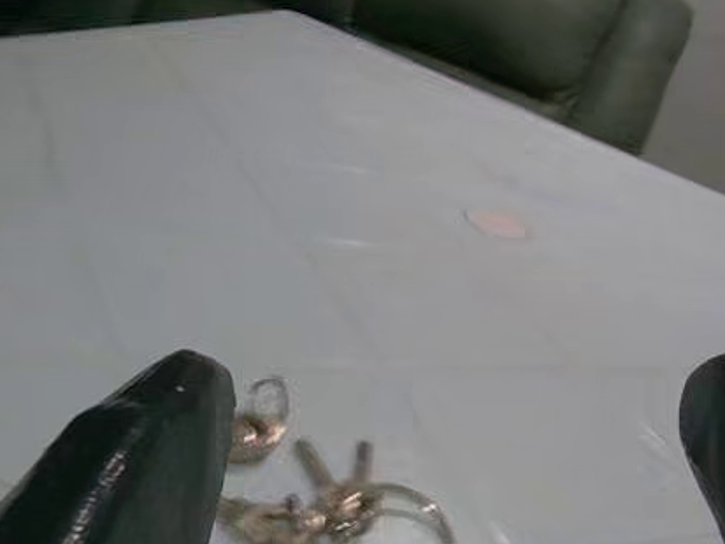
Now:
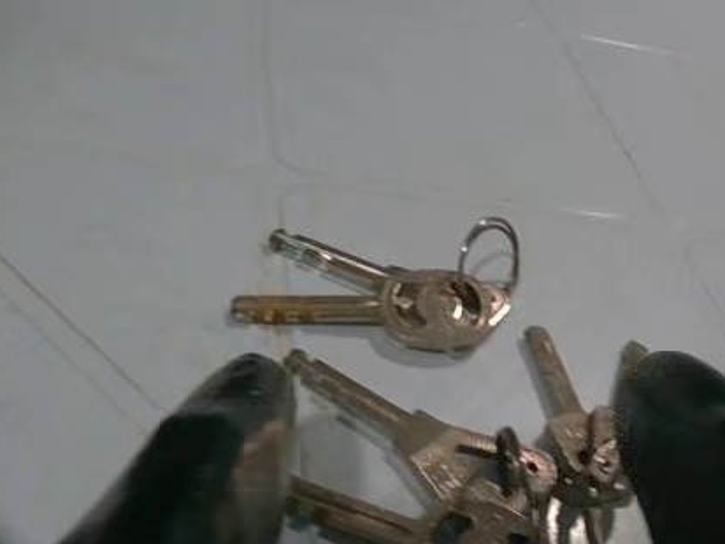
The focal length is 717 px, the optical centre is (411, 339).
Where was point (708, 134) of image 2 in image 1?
[404, 300]
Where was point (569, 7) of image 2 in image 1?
[304, 218]
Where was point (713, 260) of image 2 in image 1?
[410, 383]
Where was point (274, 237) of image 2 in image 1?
hidden
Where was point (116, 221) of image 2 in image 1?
[7, 406]
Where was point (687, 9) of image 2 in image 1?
[385, 212]
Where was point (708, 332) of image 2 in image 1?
[409, 427]
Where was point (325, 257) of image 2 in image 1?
hidden
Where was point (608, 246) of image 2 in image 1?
[344, 382]
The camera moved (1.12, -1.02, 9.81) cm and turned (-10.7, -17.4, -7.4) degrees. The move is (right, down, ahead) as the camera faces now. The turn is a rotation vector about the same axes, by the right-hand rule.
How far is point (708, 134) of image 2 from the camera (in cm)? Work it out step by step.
In image 1: (404, 300)
Lens distortion: small
Corrected for the turn = (404, 300) rotated by (10.7, 17.4, 7.4) degrees = (646, 171)
Disparity in x = 646 - 708 = -62 px
Pixels from centre = 646 - 411 = 235 px
Depth = (focal length * move right - pixels from centre * move ahead) / disparity = (717 * 1.12 - 235 * 9.81) / (-62) = (803.04 - 2305.35) / (-62) = -1502.31 / (-62) = 24.2 cm
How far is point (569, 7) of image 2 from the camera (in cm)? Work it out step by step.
In image 1: (304, 218)
Lens distortion: small
Corrected for the turn = (304, 218) rotated by (10.7, 17.4, 7.4) degrees = (550, 73)
Disparity in y = 73 - 7 = 66 px
Pixels from centre = 73 - 339 = -266 px
Depth = (focal length * move down - pixels from centre * move ahead) / disparity = (717 * (-1.02) - (-266) * 9.81) / 66 = (-731.34 - (-2609.46)) / 66 = 1878.12 / 66 = 28.5 cm
